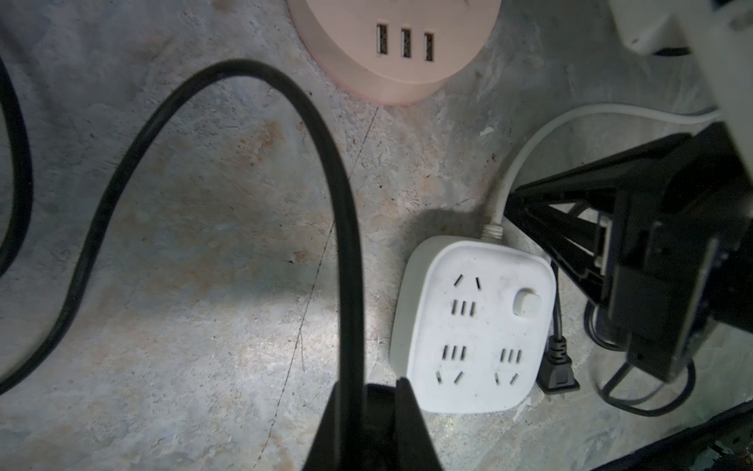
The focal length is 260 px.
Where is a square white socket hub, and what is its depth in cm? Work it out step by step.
Location: (477, 290)
Endpoints: (454, 412), (488, 243)
Size in the image = sqrt((488 - 454)^2 + (412 - 243)^2) = 172 px
True size ≈ 9.6 cm
Depth = focal length * true size / size in the image = 260 * 9.6 / 172 = 14.5 cm
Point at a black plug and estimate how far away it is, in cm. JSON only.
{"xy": [555, 380], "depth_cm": 19.6}
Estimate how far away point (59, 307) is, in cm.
12.3
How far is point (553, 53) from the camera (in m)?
0.183
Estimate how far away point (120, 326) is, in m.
0.131
